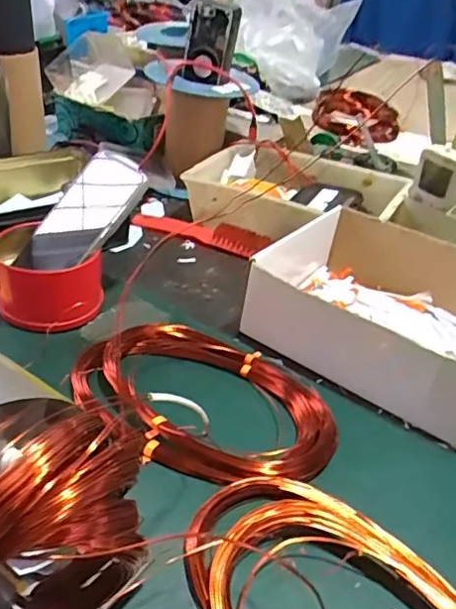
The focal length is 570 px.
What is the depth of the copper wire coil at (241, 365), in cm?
47.0
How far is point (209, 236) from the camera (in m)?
0.693
